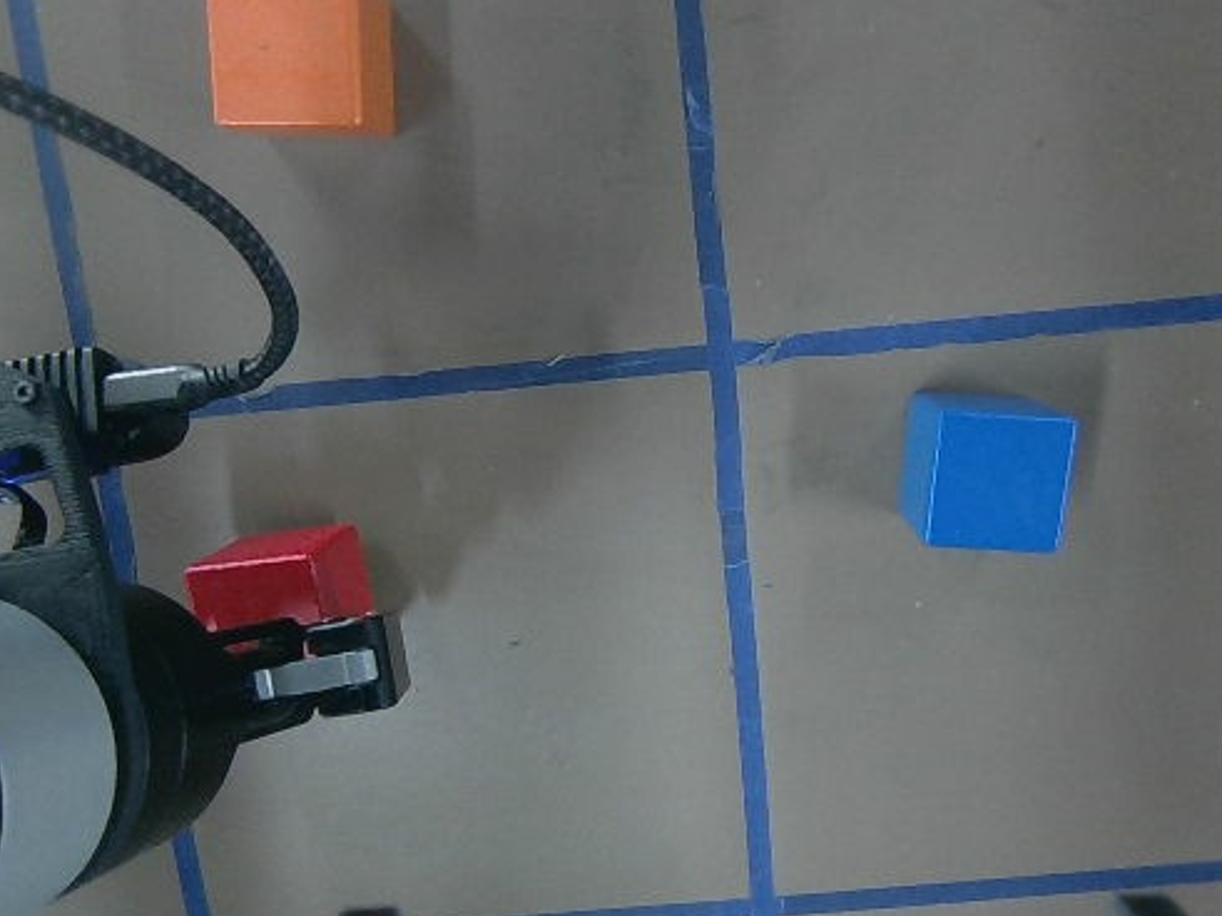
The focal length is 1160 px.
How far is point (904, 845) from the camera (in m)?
0.491
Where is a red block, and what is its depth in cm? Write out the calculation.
Location: (304, 573)
Edges: (191, 594), (363, 567)
Size in the image = √((363 - 191)² + (594 - 567)²) = 174 px
Real size ≈ 6.2 cm
Depth = focal length × real size / size in the image = 1160 × 6.2 / 174 = 41.3 cm
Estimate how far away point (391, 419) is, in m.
0.452
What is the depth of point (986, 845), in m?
0.491
